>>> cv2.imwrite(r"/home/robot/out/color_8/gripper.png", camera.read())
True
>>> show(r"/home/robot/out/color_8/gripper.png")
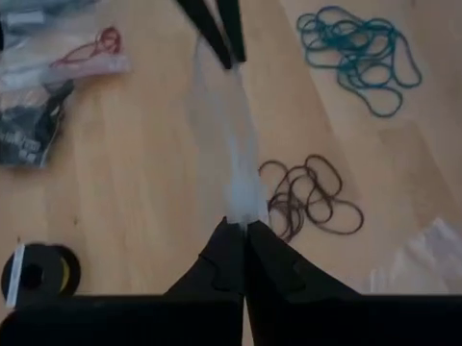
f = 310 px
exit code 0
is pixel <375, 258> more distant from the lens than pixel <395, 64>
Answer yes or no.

no

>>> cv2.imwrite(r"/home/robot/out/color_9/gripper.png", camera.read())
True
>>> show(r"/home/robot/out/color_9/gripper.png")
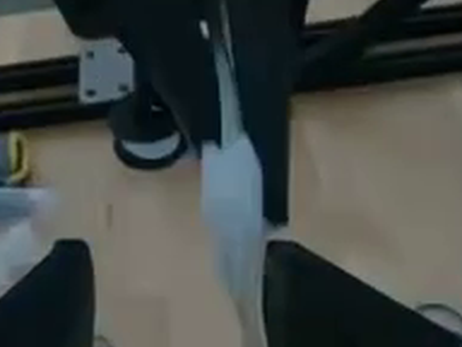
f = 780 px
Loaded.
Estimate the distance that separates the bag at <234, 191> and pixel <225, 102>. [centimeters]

1.7

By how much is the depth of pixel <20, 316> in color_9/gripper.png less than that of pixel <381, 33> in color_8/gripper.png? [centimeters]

30.2

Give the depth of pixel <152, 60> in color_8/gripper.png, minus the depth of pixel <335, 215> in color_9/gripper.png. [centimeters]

-21.7

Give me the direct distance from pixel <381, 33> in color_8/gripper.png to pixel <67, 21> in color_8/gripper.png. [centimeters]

40.9

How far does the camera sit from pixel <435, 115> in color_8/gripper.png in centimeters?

34.8

